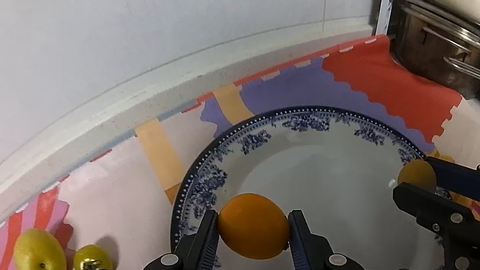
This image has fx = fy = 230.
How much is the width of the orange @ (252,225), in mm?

Close to 34 mm.

